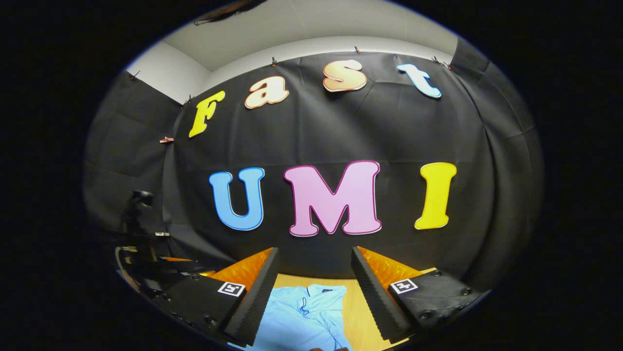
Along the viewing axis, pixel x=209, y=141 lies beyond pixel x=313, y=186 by 98 millimetres.
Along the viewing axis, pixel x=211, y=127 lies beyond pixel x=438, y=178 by 221 millimetres.
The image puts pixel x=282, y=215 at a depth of 614 millimetres.
